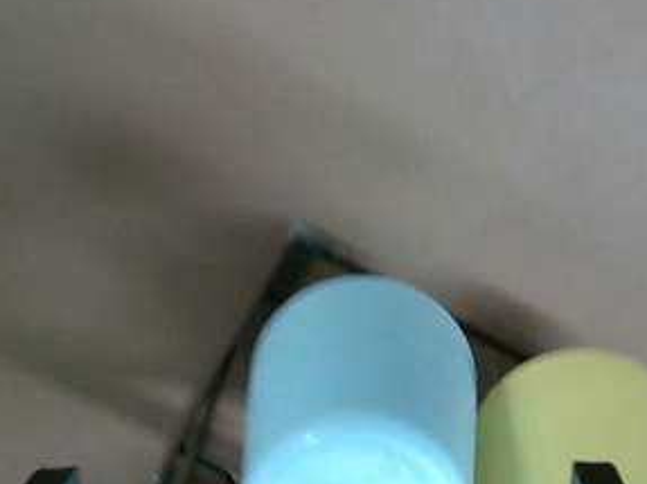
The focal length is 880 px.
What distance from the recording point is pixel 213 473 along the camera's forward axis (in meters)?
0.391

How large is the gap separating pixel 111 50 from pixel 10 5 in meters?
0.043

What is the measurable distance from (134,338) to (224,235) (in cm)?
5.9

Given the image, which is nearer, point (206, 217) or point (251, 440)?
point (251, 440)

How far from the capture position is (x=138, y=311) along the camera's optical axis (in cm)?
37.7

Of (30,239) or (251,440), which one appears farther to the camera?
(30,239)

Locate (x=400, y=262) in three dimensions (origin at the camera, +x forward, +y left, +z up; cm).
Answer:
(37.1, -3.3, -0.8)

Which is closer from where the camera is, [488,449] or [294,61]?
[488,449]

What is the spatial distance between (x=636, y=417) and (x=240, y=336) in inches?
6.77

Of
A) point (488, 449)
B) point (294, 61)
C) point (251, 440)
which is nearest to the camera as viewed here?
point (251, 440)

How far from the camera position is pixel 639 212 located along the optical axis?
36.4 cm

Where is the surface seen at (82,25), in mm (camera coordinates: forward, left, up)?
(348, 96, 87)

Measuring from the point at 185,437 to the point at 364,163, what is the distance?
0.461ft

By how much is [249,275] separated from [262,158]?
0.050m

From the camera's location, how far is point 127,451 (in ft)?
1.289

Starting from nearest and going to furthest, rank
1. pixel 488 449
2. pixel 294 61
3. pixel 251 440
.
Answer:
pixel 251 440 < pixel 488 449 < pixel 294 61

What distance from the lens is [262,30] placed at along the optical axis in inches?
13.69

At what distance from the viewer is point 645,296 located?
374 mm

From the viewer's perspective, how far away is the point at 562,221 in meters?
0.366

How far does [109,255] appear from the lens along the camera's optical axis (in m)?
0.372

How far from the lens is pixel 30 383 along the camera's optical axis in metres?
0.386

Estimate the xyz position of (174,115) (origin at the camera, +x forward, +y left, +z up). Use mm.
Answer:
(357, 60, 52)

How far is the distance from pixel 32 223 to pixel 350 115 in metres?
0.138
